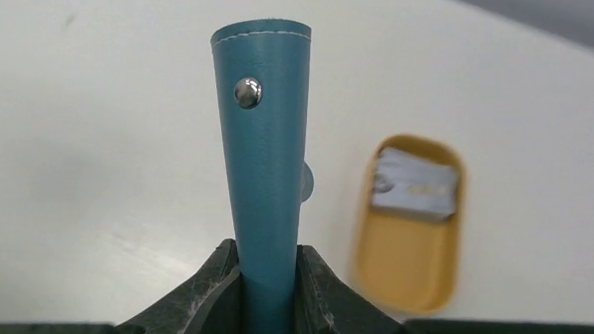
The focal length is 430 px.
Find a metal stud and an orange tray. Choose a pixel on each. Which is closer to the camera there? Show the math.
Metal stud: at (247, 90), depth: about 9.5 cm
Orange tray: at (406, 247), depth: about 46.1 cm
Comparison: 9.5 < 46.1
Closer: metal stud
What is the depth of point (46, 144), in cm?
48.2
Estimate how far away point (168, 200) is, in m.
0.47
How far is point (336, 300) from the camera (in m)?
0.09
